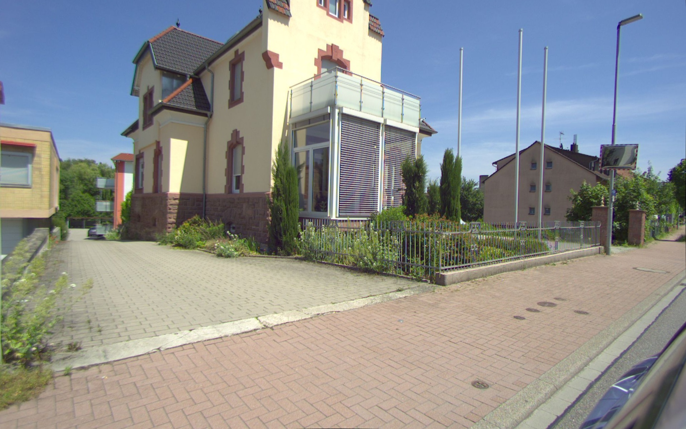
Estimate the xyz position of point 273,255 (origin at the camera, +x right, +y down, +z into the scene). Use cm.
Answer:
(-197, 133, 1081)

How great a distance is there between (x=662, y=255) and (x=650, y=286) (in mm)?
8559

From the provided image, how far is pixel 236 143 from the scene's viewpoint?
15.2 meters

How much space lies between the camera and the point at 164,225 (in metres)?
16.6

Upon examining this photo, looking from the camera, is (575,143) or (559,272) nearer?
(559,272)

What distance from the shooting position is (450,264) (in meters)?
7.79

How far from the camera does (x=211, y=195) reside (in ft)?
55.3

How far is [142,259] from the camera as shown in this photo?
10179 millimetres

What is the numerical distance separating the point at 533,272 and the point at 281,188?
746 centimetres

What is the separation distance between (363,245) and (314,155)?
4.81 m

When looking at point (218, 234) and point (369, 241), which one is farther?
point (218, 234)

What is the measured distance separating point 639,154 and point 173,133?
1879 centimetres

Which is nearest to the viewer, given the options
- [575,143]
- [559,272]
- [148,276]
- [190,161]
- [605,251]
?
[148,276]

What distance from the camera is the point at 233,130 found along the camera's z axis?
1512 centimetres

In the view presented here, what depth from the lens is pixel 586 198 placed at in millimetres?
19591

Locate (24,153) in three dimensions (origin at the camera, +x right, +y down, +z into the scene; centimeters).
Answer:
(-1196, -210, 1351)

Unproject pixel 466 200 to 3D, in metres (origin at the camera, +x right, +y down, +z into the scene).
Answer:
(26.47, -1.92, 73.06)

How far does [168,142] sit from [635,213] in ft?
74.8

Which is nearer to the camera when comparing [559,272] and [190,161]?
[559,272]

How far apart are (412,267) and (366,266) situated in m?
1.02

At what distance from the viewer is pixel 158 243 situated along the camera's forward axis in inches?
587

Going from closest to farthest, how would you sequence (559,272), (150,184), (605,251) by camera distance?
(559,272)
(605,251)
(150,184)

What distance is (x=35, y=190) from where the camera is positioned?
540 inches
